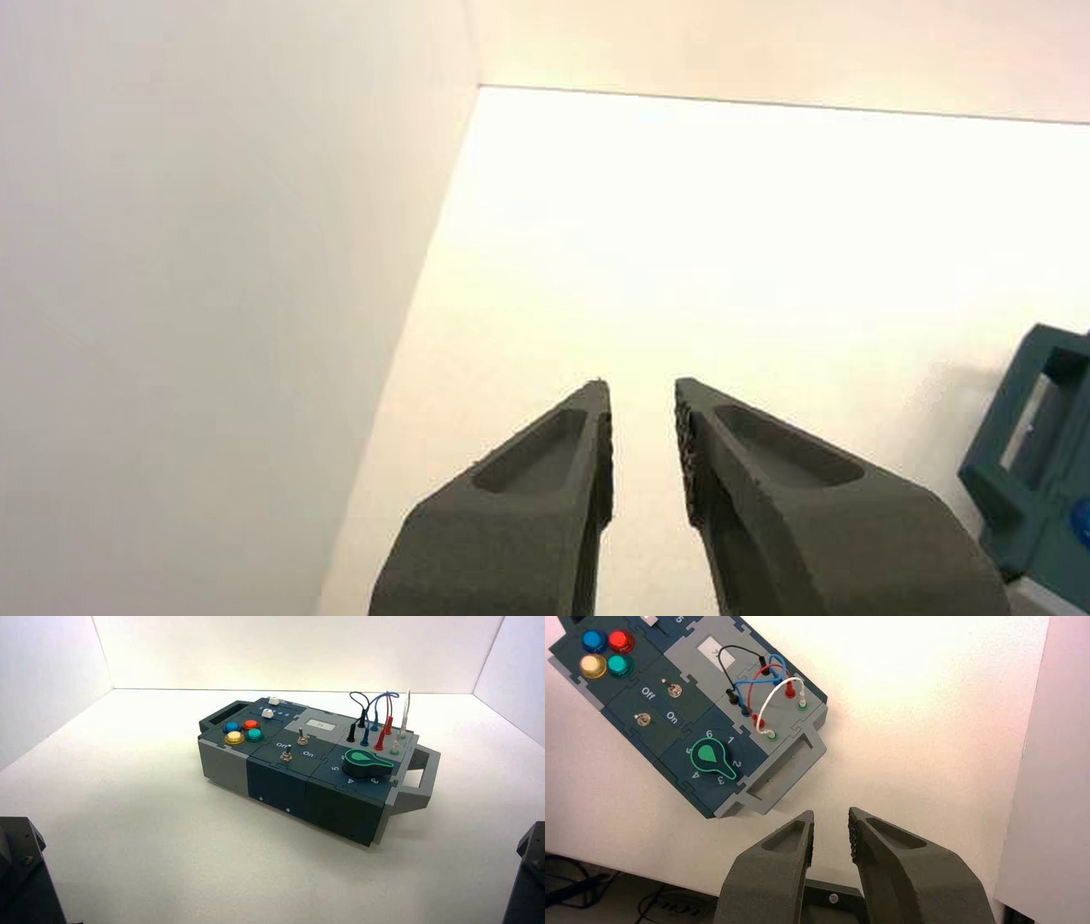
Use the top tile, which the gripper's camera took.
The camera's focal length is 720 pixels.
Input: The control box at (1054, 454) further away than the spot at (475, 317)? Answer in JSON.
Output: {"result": false}
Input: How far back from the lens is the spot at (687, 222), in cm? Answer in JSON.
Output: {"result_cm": 61.0}
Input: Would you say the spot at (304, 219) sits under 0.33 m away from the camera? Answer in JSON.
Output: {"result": false}
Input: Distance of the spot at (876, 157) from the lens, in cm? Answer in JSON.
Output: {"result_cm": 62.2}
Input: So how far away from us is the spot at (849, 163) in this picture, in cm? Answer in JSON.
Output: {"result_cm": 62.2}
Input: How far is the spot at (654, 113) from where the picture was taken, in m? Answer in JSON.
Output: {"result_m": 0.682}
